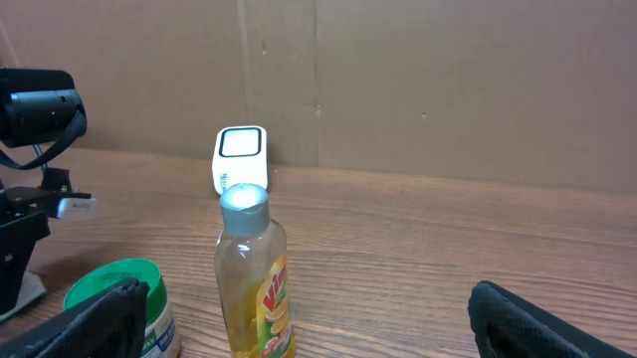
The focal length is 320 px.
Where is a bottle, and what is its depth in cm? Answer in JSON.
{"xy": [251, 258], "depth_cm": 21.1}
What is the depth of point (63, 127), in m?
0.307
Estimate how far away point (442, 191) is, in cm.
55.3
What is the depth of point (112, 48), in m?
0.687
